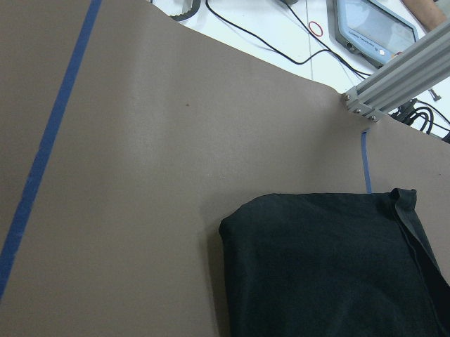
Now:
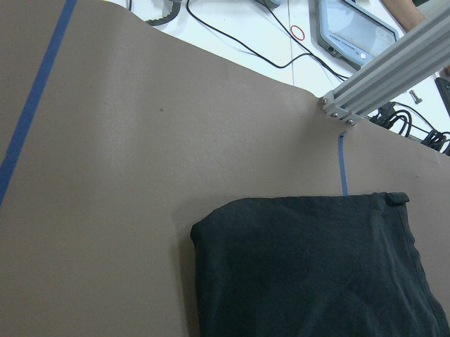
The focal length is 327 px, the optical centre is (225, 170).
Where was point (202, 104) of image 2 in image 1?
[227, 99]
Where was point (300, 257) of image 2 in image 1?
[327, 253]
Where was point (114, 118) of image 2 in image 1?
[142, 112]
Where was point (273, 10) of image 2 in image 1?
[291, 6]
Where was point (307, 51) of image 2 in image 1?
[325, 47]
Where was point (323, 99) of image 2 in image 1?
[345, 95]
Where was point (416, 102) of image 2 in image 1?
[435, 100]
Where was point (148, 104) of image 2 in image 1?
[175, 98]
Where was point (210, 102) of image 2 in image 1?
[235, 97]
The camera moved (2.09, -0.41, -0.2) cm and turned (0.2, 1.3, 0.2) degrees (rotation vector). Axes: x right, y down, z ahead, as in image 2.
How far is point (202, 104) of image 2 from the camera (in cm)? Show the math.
In image 1: (227, 99)
Lens distortion: small
With the camera's turn undone = (227, 99) rotated by (-0.2, -1.3, -0.2) degrees = (219, 100)
Shift in x = 219 − 202 = 17 px
Pixels from centre = 219 − 225 = -6 px
Depth = (focal length × move right − pixels from centre × move ahead) / shift = (327 × 2.09 − (-6) × (-0.2)) / 17 = (683.43 − 1.2) / 17 = 682.23 / 17 = 40.1 cm
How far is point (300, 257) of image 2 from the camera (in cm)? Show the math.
In image 1: (327, 253)
Lens distortion: small
With the camera's turn undone = (327, 253) rotated by (-0.2, -1.3, -0.2) degrees = (319, 253)
Shift in x = 319 − 300 = 19 px
Pixels from centre = 319 − 225 = 94 px
Depth = (focal length × move right − pixels from centre × move ahead) / shift = (327 × 2.09 − 94 × (-0.2)) / 19 = (683.43 − (-18.8)) / 19 = 702.23 / 19 = 37.0 cm
